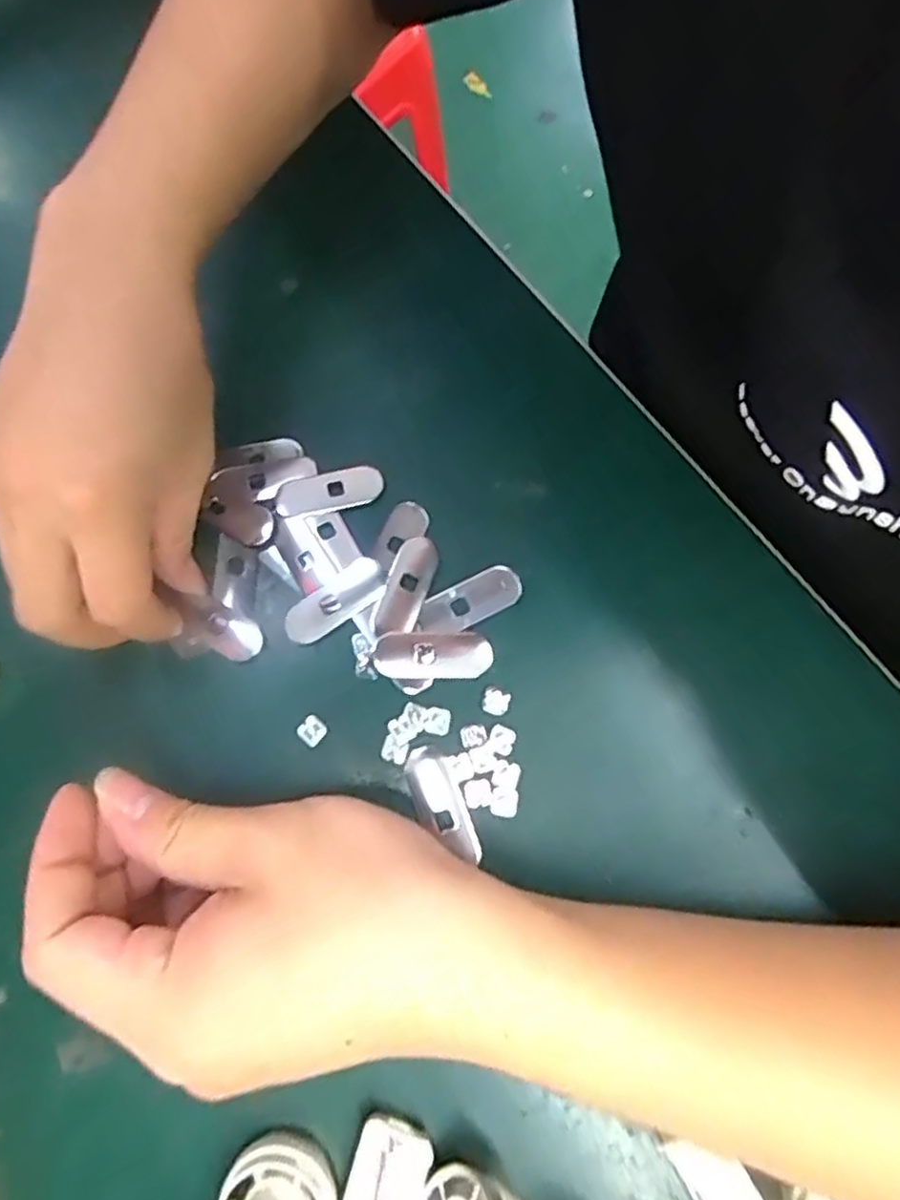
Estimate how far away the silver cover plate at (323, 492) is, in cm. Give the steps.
Edges: (275, 504), (384, 481)
Real span ~ 5.2 cm
Span in the image = sqrt((384 - 275)**2 + (504 - 481)**2) = 111 px
Focal length ~ 700 px
Distance from the camera = focal length * real span / span in the image = 700 * 5.2 / 111 = 32.8 cm
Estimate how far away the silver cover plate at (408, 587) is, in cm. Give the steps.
Edges: (424, 537), (385, 636)
Real span ~ 4.8 cm
Span in the image = sqrt((424 - 385)**2 + (636 - 537)**2) = 106 px
Distance from the camera = focal length * real span / span in the image = 700 * 4.8 / 106 = 31.7 cm
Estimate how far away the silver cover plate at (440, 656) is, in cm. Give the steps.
Edges: (372, 656), (493, 657)
Real span ~ 5.3 cm
Span in the image = sqrt((493 - 372)**2 + (657 - 656)**2) = 121 px
Distance from the camera = focal length * real span / span in the image = 700 * 5.3 / 121 = 30.7 cm
